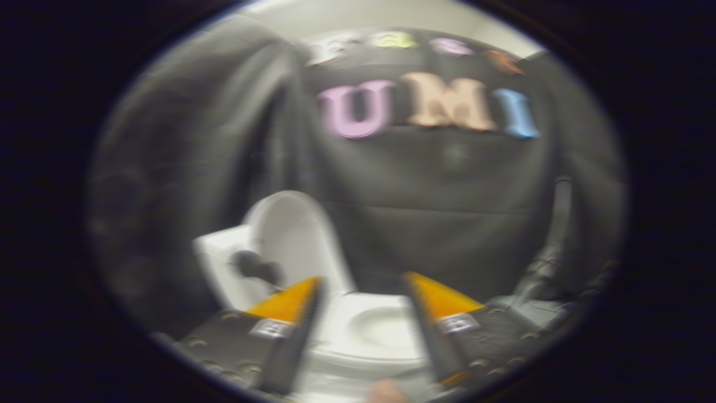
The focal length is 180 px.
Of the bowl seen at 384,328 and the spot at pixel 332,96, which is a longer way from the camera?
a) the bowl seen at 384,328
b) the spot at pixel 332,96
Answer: b)
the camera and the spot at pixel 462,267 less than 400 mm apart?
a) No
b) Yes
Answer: a)
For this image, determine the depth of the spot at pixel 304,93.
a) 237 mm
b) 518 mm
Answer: b)
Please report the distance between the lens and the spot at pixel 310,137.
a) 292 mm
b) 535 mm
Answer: b)
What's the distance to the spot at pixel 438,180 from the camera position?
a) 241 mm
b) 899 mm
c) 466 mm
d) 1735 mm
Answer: c)
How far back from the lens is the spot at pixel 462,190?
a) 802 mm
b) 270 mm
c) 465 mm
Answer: c)
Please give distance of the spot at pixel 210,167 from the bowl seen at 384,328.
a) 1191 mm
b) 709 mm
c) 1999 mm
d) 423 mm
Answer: b)
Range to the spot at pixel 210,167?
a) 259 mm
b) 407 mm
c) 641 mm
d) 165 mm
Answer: b)
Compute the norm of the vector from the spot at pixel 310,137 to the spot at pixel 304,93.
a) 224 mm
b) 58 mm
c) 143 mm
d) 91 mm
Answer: a)
